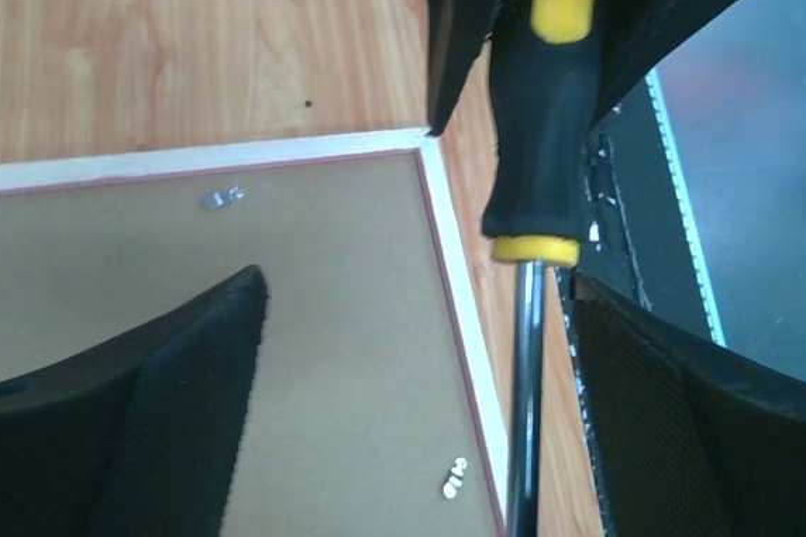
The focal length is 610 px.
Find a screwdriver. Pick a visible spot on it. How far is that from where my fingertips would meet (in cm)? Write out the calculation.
Where the fingertips would meet: at (415, 281), depth ≈ 14.9 cm
Screwdriver: at (546, 35), depth ≈ 11.5 cm
Forward = object depth - fingertip depth = 11.5 - 14.9 = -3.4 cm
Right of the fingertips ≈ 2.5 cm
Down from the fingertips ≈ -5.1 cm
Straight-line distance = √(forward² + right² + down²) = √((-3.4)² + 2.5² + (-5.1)²) = 6.6 cm
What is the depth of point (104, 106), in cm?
35.8
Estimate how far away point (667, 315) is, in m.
0.433
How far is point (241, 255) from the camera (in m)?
0.352
